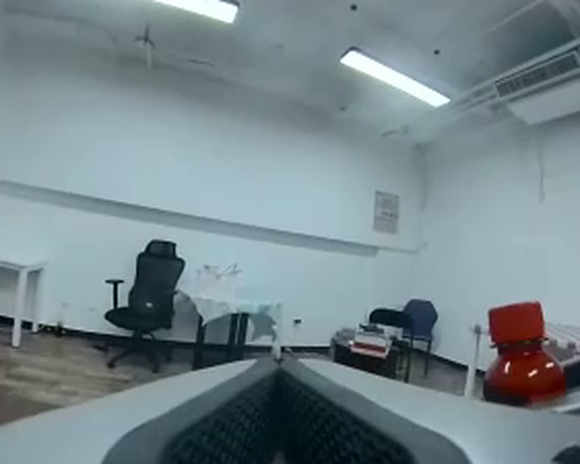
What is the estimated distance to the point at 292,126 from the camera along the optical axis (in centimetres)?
391.6

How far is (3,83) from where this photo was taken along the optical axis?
2487 mm

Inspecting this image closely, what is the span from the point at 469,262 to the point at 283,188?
105.72 inches

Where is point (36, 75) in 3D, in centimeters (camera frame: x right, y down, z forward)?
(-288.6, -173.8, 264.5)

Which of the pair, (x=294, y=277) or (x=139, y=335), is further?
(x=294, y=277)

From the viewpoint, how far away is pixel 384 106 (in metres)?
4.13

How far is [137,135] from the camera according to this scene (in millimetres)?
3157

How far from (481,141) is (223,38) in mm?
3690

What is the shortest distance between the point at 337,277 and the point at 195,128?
2.66 metres

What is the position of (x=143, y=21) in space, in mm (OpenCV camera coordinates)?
(-1598, -2291, 2753)

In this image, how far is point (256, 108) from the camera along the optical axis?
3.72 m

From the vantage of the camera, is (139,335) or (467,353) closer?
(139,335)

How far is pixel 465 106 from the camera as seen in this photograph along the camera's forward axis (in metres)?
3.46

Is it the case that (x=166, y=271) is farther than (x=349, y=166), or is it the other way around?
(x=349, y=166)

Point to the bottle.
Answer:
[523, 361]

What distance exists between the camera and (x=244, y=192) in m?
3.67

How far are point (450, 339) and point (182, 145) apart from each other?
4.29 metres

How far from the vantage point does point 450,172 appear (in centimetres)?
435.3
